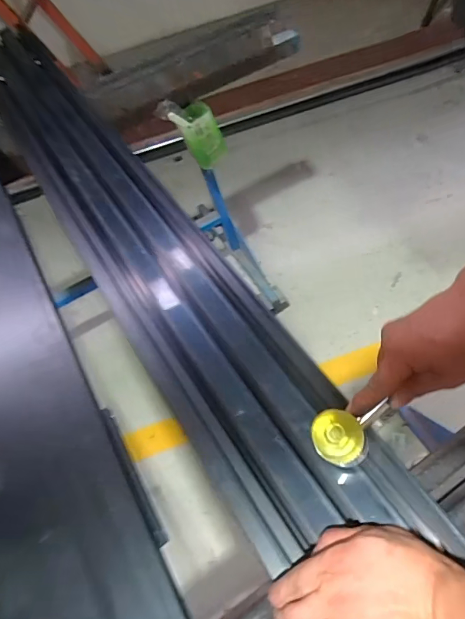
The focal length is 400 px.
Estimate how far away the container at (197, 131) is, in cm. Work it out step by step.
Edge pixels: (171, 112), (208, 169)
Real span: about 18.1 cm
Span in pixels = sqrt((208 - 171)^2 + (169 - 112)^2) = 68 px
Distance from the camera = focal length * real span / span in pixels = 400 * 18.1 / 68 = 106.5 cm
